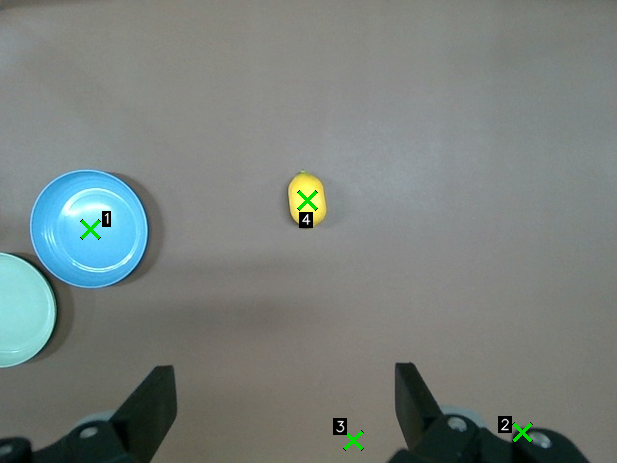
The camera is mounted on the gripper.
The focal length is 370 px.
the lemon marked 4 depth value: 57.0cm
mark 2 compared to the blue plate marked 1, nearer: mark 2
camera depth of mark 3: 66.0cm
